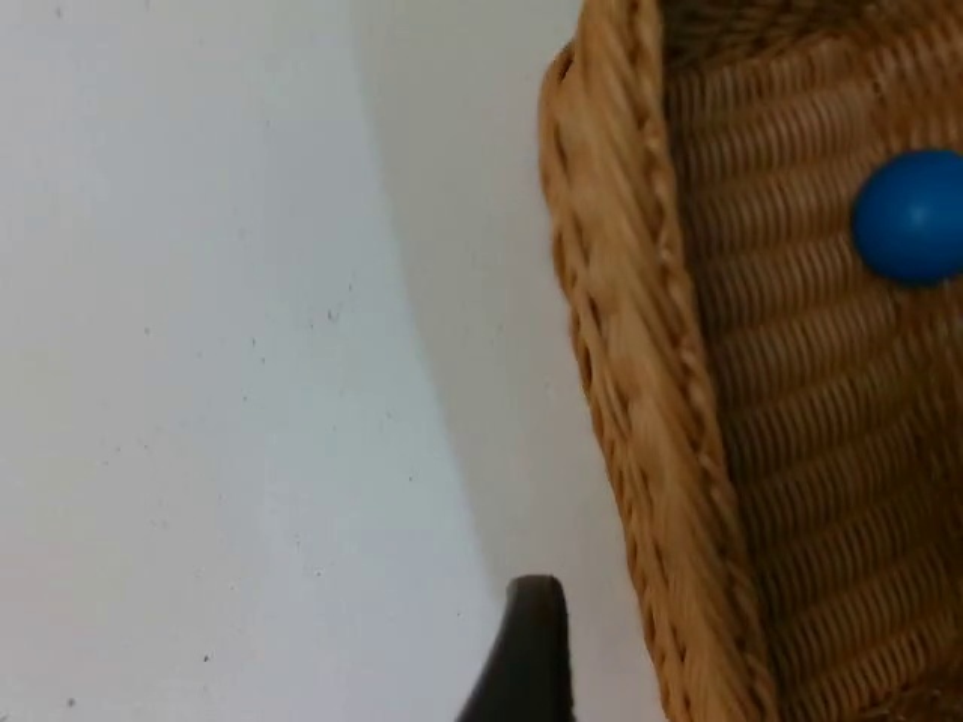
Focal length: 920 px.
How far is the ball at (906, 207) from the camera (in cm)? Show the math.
Physical span ~ 4.7 cm
Endpoints: (906, 152), (906, 286)
Apparent span = 286 - 152 = 134 px
Depth = focal length * physical span / apparent span = 920 * 4.7 / 134 = 32.3 cm
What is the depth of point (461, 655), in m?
0.271
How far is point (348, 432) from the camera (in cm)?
25.5
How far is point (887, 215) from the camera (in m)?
0.317
